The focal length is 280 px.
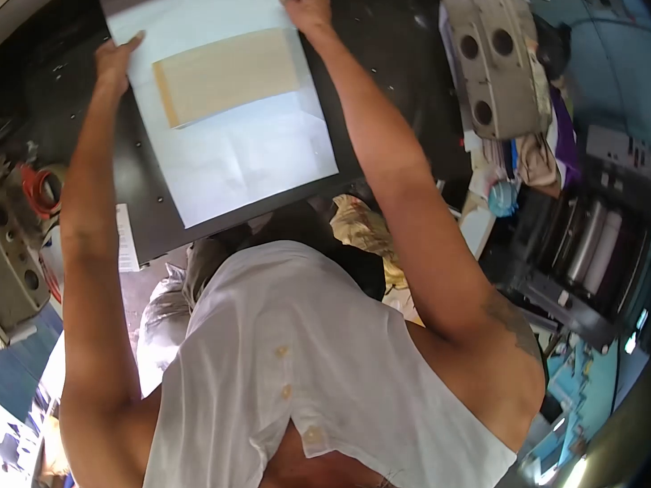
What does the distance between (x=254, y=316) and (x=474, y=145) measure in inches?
27.77

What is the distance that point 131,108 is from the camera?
1.158 feet

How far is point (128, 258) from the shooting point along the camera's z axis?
46.0cm

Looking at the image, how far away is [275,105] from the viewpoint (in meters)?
0.45

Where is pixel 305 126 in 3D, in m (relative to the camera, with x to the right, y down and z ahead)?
(-0.032, -0.220, 0.482)

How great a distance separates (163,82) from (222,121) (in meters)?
0.14

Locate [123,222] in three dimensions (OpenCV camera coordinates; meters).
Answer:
(-0.394, -0.037, 0.433)

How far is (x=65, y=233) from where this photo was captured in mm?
207

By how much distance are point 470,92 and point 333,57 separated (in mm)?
326

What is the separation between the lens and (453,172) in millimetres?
1115

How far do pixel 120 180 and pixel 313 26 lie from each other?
1.429ft

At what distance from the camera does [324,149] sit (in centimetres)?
50.8

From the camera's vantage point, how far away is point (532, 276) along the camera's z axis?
53.33 inches

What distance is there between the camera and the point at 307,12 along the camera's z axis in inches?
11.71

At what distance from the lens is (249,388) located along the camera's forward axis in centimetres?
19.1

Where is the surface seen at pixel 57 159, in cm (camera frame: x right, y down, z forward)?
(-50.3, -15.5, 31.4)

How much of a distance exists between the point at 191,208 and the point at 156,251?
0.13 meters
